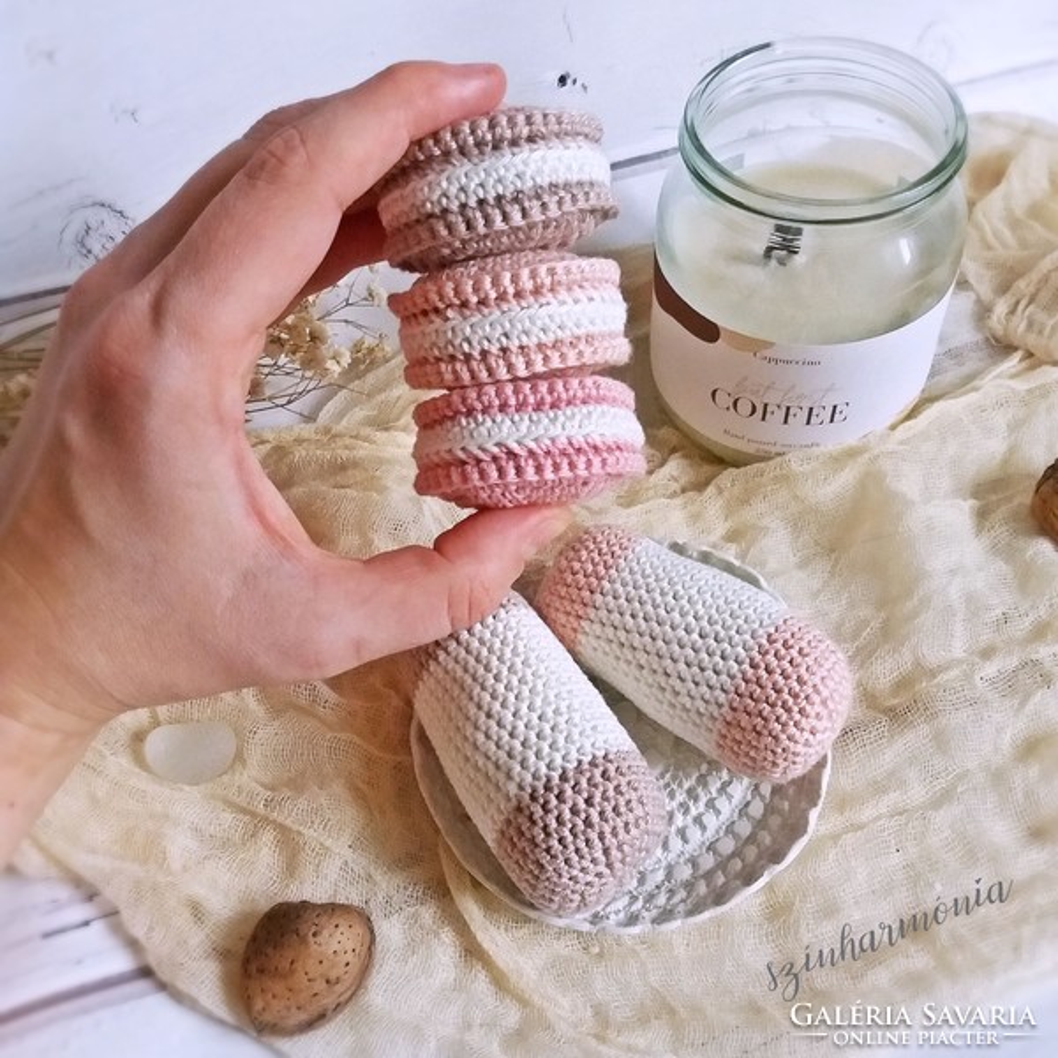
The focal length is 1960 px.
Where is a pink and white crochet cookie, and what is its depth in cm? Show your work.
Location: (699, 651)
Opposite edges: (554, 563), (833, 736)
Size in the image = √((833 - 554)² + (736 - 563)²) = 328 px
Physical size ≈ 7.2 cm
Depth = focal length × physical size / size in the image = 1960 × 7.2 / 328 = 43.0 cm
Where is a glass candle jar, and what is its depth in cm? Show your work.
Location: (806, 244)
Opposite edges: (750, 459), (859, 43)
Size in the image = √((859 - 750)² + (459 - 43)²) = 430 px
Physical size ≈ 10.5 cm
Depth = focal length × physical size / size in the image = 1960 × 10.5 / 430 = 47.9 cm
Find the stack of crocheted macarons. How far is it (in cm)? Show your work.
Location: (512, 309)
Opposite edges: (491, 115), (533, 503)
Size in the image = √((533 - 491)² + (503 - 115)²) = 390 px
Physical size ≈ 7.7 cm
Depth = focal length × physical size / size in the image = 1960 × 7.7 / 390 = 38.7 cm
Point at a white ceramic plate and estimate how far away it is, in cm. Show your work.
Location: (697, 838)
Opposite edges: (447, 838), (817, 810)
Size in the image = √((817 - 447)² + (838 - 810)²) = 371 px
Physical size ≈ 8.3 cm
Depth = focal length × physical size / size in the image = 1960 × 8.3 / 371 = 43.8 cm
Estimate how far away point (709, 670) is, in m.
0.42
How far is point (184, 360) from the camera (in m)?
0.37
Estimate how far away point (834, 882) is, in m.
0.43
